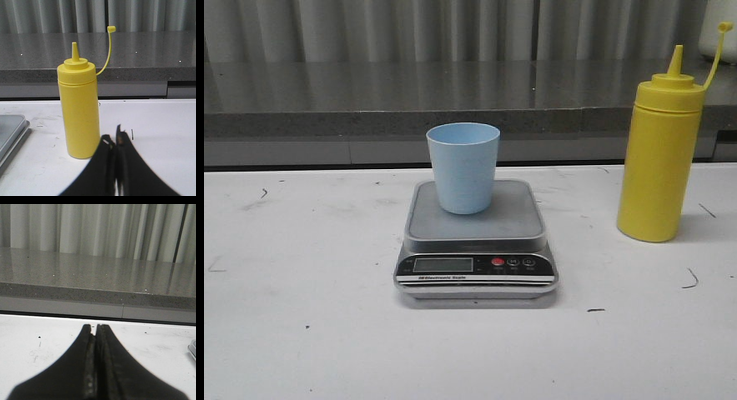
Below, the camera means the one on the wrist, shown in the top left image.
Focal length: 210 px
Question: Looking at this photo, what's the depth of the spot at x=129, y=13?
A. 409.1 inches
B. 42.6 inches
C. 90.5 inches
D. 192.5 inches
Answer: B

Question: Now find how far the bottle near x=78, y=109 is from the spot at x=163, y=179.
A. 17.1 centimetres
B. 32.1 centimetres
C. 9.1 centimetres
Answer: A

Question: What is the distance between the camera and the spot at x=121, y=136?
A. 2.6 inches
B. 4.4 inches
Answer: B

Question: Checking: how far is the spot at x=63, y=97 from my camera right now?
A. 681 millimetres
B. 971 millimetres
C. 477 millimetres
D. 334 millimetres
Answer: D

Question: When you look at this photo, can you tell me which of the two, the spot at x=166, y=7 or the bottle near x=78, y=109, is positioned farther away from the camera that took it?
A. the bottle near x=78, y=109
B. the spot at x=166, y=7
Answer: B

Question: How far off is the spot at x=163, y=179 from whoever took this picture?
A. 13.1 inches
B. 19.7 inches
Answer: A

